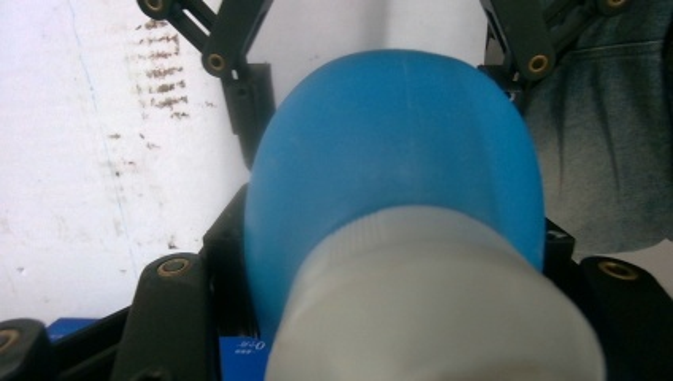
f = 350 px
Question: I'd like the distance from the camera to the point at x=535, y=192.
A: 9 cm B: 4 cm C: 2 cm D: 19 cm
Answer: A

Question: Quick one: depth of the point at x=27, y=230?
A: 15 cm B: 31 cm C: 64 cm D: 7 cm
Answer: B

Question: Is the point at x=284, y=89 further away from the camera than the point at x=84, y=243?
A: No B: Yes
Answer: A

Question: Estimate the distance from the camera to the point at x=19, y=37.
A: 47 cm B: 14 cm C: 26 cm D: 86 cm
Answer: C

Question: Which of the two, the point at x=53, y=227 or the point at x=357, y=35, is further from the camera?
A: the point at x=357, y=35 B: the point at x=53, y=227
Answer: B

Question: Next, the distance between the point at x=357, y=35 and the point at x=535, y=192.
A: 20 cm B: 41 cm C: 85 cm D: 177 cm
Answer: A

